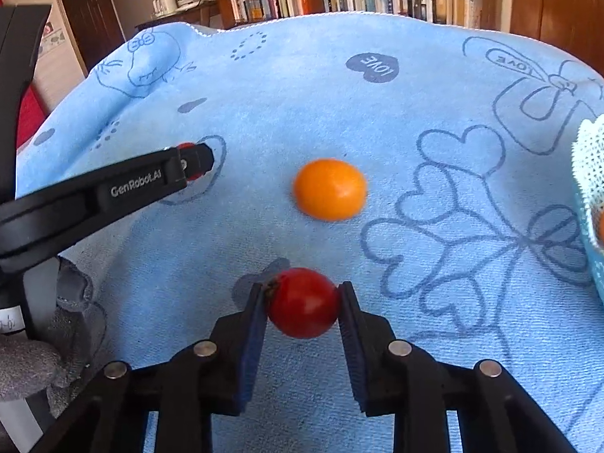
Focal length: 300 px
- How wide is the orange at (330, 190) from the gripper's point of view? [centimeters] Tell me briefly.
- Somewhere near 4.2 cm.
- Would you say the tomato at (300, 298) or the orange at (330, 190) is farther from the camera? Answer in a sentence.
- My answer is the orange.
